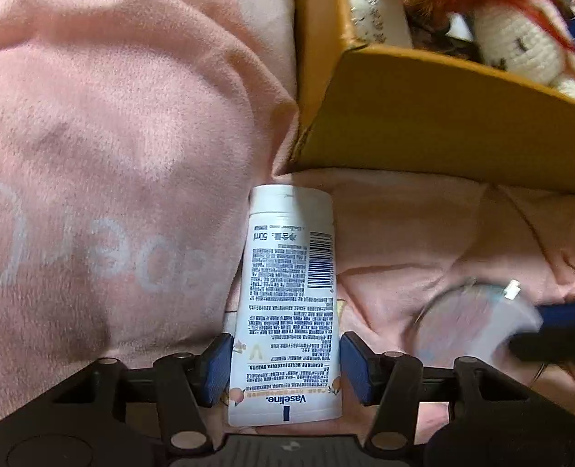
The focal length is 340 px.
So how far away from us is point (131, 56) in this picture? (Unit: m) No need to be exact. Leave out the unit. 0.10
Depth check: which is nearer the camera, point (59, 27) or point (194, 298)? point (59, 27)
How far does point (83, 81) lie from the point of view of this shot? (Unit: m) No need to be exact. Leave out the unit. 0.09
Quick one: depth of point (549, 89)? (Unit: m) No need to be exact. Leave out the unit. 0.07
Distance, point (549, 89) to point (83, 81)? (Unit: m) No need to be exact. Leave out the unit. 0.14
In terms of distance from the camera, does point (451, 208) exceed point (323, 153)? yes
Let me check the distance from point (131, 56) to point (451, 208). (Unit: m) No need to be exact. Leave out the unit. 0.17
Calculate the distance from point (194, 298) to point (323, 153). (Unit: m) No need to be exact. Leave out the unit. 0.08
